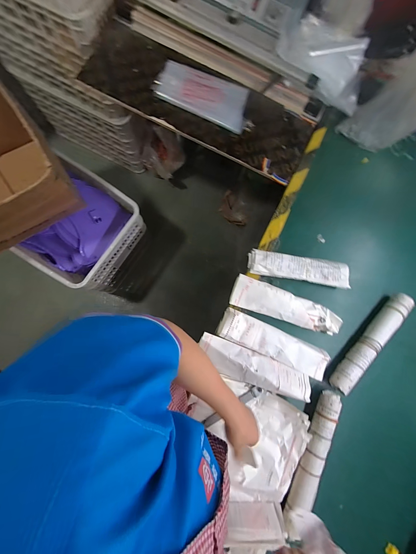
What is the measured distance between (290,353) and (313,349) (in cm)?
6.5

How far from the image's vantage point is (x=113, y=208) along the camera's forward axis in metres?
1.059

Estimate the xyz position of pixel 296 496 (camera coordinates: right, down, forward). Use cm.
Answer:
(20.0, 49.8, 53.4)

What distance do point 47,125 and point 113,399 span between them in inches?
68.64

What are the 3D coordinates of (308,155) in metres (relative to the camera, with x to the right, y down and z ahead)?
(0.304, -0.368, 0.710)

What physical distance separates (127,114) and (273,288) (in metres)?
0.966

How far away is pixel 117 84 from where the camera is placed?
2.201 feet

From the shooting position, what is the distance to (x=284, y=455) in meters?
0.551

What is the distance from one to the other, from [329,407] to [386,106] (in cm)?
80.7

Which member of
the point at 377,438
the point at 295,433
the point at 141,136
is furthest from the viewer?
the point at 141,136

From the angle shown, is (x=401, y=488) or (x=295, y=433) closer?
(x=295, y=433)

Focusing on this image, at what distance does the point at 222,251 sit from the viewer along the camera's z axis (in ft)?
4.306

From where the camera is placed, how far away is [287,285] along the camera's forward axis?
641 millimetres

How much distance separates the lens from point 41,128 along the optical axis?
133.7cm

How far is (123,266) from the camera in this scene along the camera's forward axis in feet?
3.833

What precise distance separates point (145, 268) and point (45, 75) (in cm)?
89.9

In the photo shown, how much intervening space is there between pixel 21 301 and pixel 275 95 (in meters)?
1.585

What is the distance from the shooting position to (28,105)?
1.236 m

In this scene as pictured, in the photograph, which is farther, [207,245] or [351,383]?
[207,245]

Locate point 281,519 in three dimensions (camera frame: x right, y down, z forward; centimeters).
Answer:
(16.0, 52.9, 51.3)

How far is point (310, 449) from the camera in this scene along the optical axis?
552 mm

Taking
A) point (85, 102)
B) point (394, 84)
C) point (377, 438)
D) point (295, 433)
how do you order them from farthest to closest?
point (85, 102) → point (377, 438) → point (394, 84) → point (295, 433)

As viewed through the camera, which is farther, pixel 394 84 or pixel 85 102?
pixel 85 102
